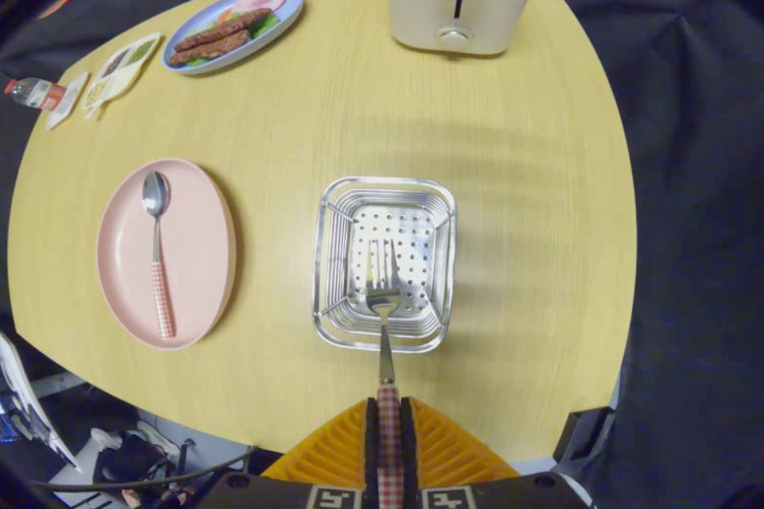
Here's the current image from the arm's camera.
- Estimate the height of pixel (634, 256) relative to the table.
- 0 millimeters.
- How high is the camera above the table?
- 270 millimeters.
